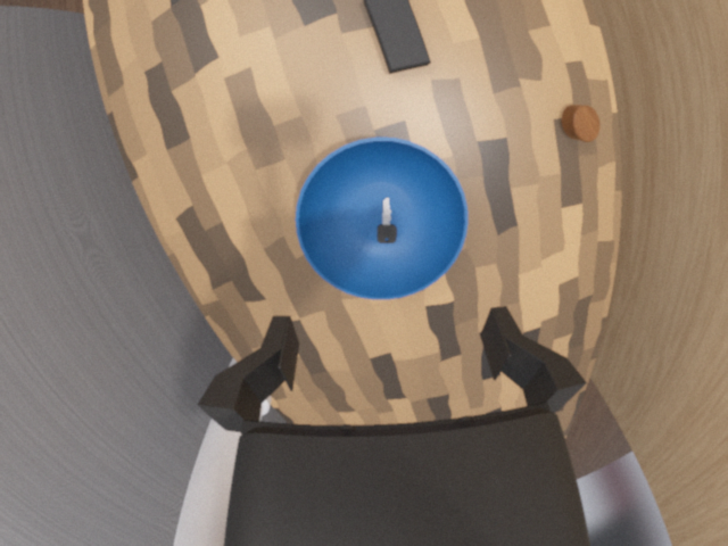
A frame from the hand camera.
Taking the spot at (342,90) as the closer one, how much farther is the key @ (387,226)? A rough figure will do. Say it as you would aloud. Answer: two inches
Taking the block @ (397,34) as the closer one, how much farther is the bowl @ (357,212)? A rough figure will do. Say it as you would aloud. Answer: four inches
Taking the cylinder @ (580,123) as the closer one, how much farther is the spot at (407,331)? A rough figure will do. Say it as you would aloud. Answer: six inches
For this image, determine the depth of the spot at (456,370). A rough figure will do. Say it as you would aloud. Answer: sixteen inches
